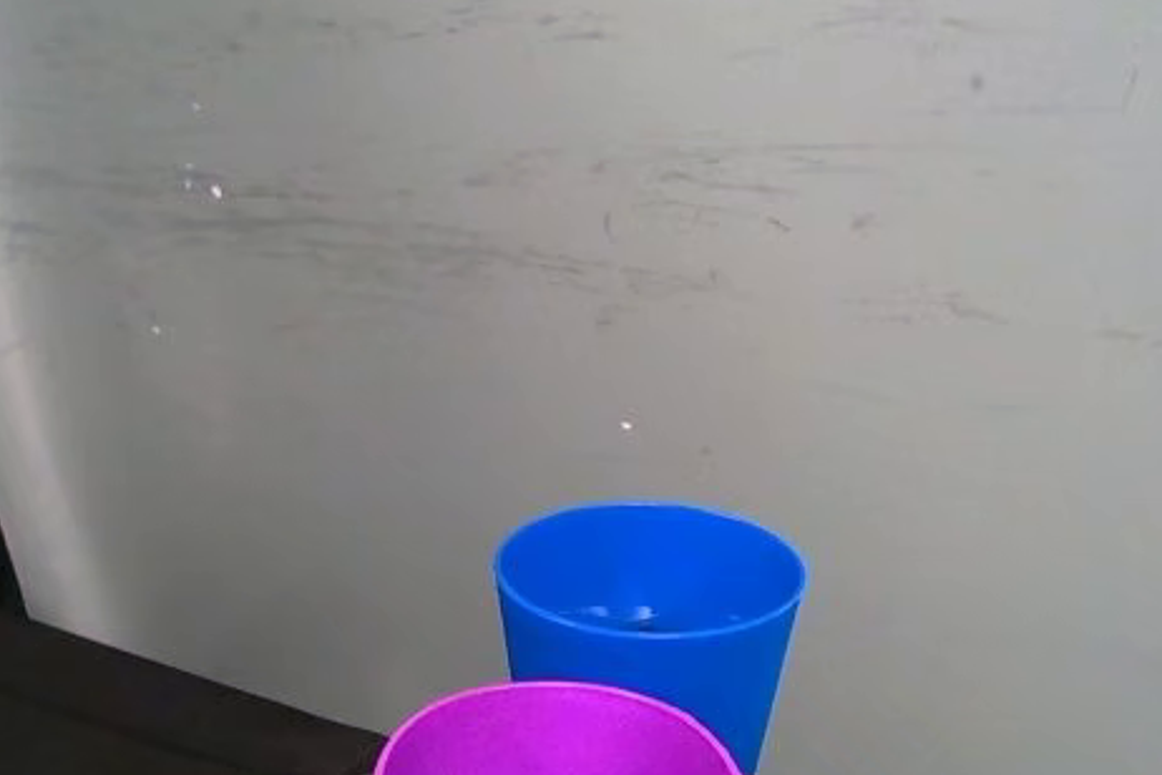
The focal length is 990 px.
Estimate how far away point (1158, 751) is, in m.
0.577
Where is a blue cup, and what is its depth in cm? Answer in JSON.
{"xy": [665, 600], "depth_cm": 23.2}
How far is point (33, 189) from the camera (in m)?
0.817
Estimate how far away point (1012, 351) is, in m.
0.528
